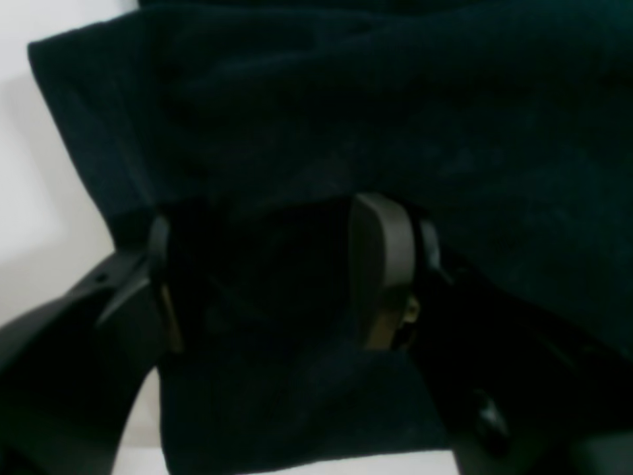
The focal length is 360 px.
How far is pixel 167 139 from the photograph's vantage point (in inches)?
4.01

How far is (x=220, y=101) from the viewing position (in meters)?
0.100

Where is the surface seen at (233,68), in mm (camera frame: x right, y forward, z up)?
(-24, 101, 48)

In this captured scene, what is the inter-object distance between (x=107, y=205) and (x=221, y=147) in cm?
3.9

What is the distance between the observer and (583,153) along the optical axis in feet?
0.400

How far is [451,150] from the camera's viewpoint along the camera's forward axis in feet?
0.374

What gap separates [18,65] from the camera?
119 mm

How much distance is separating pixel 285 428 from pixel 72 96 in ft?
0.403

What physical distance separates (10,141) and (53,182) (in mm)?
22

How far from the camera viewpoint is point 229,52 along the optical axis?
0.101 meters

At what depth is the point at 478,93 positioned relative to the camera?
0.364 feet

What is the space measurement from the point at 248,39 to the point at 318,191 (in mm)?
48

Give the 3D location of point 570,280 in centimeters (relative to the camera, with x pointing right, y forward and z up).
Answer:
(8.7, 12.9, -1.5)

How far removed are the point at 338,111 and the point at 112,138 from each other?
67 millimetres

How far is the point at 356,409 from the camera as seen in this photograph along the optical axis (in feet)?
0.401

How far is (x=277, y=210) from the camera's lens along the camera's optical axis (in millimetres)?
110

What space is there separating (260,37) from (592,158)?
0.112 metres

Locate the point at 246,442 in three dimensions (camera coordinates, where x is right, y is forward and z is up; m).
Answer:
(-0.024, 0.120, -0.070)
